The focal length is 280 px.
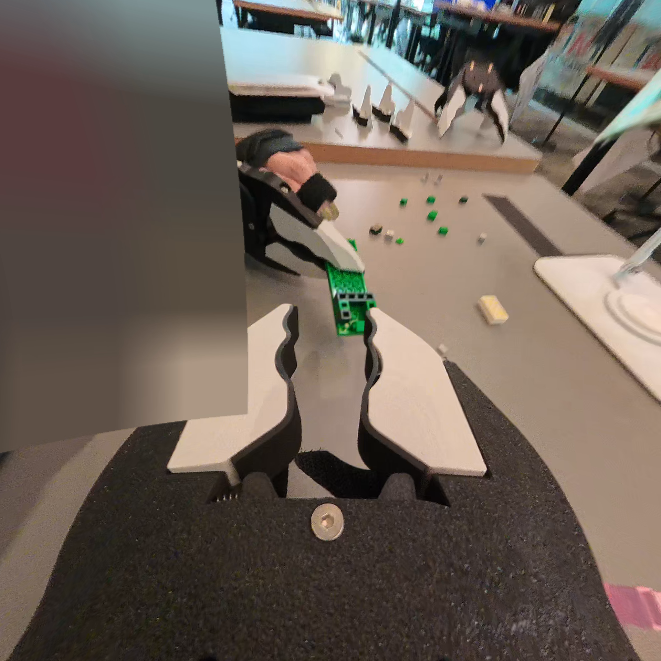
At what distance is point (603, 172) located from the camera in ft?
6.119

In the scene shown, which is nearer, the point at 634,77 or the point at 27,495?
the point at 27,495

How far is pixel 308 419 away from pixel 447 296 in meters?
0.212

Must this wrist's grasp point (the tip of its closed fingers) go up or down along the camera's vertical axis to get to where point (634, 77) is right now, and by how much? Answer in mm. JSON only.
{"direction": "up", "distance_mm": 1161}

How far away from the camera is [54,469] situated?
6.93 inches

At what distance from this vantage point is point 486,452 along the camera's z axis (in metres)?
0.065

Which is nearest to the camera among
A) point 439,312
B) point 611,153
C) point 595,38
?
point 439,312

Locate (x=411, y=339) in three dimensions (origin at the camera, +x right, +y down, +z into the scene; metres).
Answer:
(0.030, 0.003, 0.104)

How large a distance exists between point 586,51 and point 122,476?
19.931ft

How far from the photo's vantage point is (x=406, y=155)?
0.516m

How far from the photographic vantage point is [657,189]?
2514 mm

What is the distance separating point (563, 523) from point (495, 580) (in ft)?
0.071

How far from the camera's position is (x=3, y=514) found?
0.160m

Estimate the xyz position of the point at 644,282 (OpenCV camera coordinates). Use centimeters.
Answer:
(41.1, -6.3, 36.3)

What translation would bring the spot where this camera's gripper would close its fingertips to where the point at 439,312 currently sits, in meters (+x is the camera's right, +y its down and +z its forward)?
(0.118, -0.010, 0.158)

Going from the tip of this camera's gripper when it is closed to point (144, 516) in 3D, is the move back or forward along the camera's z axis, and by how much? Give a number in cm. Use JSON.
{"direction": "back", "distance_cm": 9.0}

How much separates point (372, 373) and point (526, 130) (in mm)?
4441

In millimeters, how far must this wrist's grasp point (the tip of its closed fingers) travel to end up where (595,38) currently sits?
4010

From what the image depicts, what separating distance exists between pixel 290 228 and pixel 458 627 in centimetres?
23.2

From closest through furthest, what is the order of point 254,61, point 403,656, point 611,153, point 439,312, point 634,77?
1. point 403,656
2. point 439,312
3. point 254,61
4. point 634,77
5. point 611,153

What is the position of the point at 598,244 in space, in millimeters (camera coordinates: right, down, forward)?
(414, -133, 429)

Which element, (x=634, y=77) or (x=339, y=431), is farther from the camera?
(x=634, y=77)

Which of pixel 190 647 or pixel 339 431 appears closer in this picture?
pixel 190 647

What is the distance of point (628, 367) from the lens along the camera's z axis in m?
0.277

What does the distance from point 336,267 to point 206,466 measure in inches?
8.00

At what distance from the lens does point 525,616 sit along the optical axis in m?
0.040

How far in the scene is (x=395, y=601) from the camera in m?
0.041
